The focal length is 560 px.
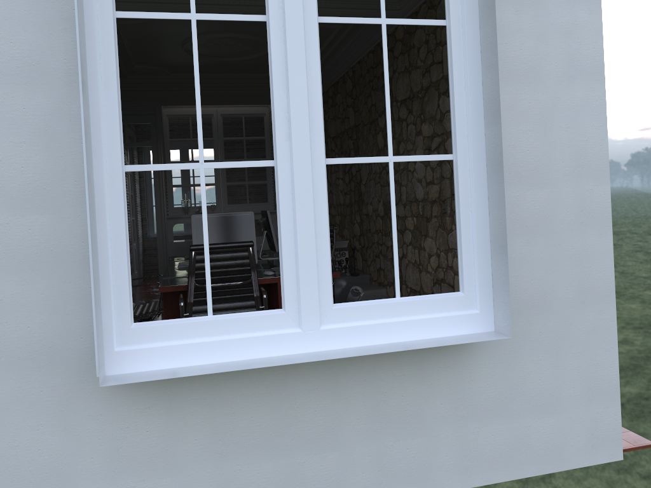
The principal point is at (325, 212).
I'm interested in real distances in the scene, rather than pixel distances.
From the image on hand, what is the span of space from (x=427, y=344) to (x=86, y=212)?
4.47 ft

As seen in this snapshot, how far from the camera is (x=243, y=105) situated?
802 centimetres

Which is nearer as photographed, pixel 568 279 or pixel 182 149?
pixel 568 279

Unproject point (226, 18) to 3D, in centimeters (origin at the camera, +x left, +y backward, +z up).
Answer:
(37, -209, 72)

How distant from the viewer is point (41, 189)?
6.66ft

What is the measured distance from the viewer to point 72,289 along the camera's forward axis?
6.74ft

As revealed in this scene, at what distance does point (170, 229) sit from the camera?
25.0ft

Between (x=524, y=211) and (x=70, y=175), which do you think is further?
(x=524, y=211)

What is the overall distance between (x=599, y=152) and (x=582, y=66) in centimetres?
40

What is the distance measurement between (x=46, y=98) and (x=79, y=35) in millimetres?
343

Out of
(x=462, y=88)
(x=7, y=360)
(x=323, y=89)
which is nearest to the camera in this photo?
(x=7, y=360)

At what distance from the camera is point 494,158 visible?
7.30 ft

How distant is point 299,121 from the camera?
6.93 feet

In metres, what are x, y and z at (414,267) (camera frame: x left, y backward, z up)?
(-0.77, -4.88, -0.47)

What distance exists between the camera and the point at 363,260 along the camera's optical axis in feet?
20.9

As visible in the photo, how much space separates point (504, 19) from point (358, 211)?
4.04m

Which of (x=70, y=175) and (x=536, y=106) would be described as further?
(x=536, y=106)

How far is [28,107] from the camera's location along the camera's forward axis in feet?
6.63

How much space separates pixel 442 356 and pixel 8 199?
1.80 metres

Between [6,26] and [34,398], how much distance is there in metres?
1.33

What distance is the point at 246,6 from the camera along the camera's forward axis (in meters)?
4.44

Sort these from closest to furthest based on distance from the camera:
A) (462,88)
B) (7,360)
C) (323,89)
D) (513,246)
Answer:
(7,360) < (462,88) < (513,246) < (323,89)

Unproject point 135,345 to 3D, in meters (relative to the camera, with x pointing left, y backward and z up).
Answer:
(0.67, -1.99, -0.47)
